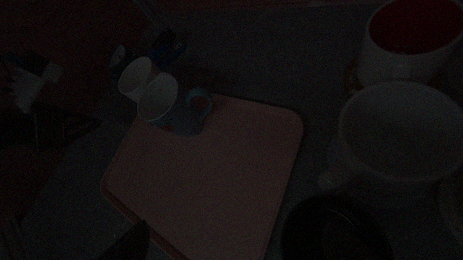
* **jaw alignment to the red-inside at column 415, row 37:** Right: 9 in, up: 3 in.
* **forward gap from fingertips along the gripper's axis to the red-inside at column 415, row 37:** 8 in.
